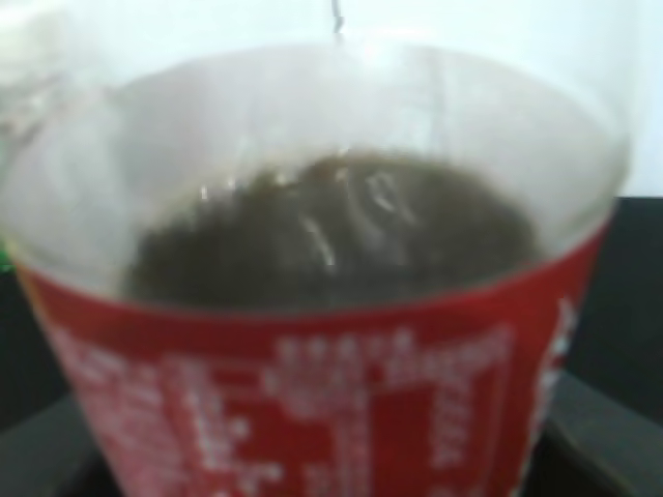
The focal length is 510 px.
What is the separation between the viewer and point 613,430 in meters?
0.067

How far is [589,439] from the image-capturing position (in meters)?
0.066
